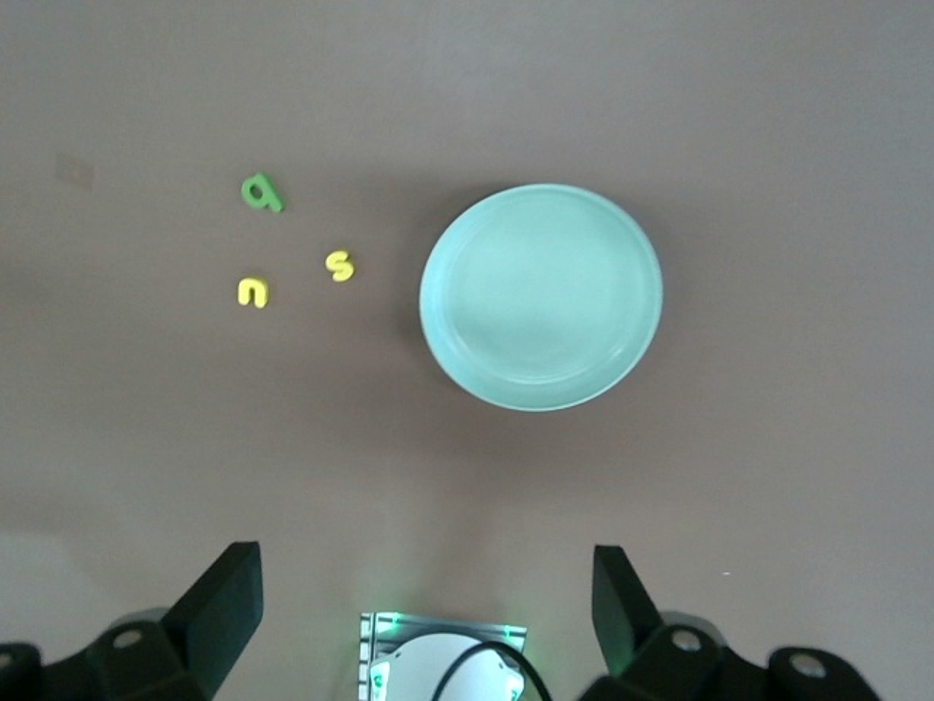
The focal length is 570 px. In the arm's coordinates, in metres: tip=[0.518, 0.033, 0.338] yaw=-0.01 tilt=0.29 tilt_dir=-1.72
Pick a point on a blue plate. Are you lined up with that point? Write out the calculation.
Blue plate: pixel (540, 303)
Going straight down, the gripper lands at: (468, 265)
Error right in the picture ≈ 0.061 m
Error up in the picture ≈ -0.034 m
Picture right, in the arm's axes = (cos(yaw), sin(yaw)) = (cos(-0.01), sin(-0.01)) = (1.000, -0.010)
Picture up, in the arm's axes = (-sin(yaw), cos(yaw)) = (0.010, 1.000)
Move = error right × picture right + error up × picture up = 0.061 × (1.000, -0.010) + (-0.034) × (0.010, 1.000) = (0.061, -0.035) m
New position = tip + move = (0.518, 0.033) + (0.061, -0.035) = (0.579, -0.002) m
Distance to move = √(0.061² + (-0.035)²) = 0.070 m
Lined up (within 0.02 m)? 0.070 ≥ 0.02, so no
